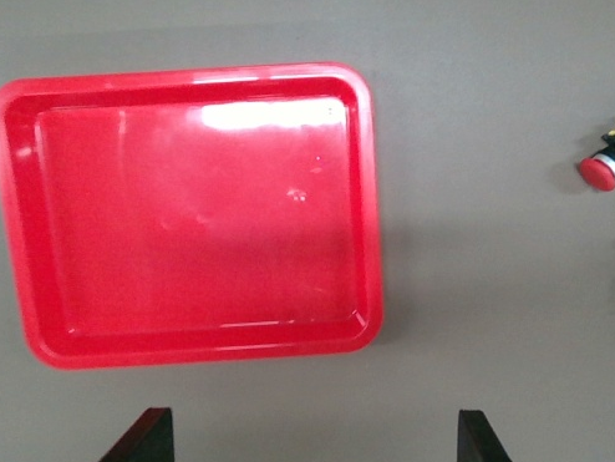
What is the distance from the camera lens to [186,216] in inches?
18.38

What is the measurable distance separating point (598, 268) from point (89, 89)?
501mm

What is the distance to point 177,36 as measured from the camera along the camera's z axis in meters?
0.444

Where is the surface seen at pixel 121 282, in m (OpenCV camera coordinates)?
(-0.178, 0.049, 0.479)

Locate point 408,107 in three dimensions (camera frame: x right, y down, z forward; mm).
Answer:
(95, -115, 444)

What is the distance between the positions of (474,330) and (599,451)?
197 millimetres

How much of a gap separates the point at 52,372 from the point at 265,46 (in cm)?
38.0

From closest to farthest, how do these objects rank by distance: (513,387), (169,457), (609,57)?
1. (169,457)
2. (609,57)
3. (513,387)

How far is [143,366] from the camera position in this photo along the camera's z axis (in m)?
0.492

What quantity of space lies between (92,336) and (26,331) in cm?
5.5

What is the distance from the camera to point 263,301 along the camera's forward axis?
47.6 centimetres

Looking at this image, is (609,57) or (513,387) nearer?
(609,57)

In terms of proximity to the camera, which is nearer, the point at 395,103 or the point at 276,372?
the point at 395,103

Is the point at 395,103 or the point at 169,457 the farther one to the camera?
the point at 395,103

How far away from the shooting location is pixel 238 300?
47.7 centimetres

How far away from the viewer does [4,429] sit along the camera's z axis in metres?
0.508

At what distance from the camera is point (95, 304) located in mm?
483

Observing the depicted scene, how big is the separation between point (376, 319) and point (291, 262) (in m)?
0.098

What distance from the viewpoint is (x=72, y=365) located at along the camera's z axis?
465 millimetres

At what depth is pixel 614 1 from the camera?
0.421 meters

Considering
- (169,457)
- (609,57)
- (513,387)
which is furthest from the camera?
(513,387)

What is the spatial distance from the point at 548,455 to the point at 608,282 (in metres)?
0.195

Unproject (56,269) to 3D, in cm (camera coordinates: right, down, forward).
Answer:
(-23.8, 3.7, 47.8)
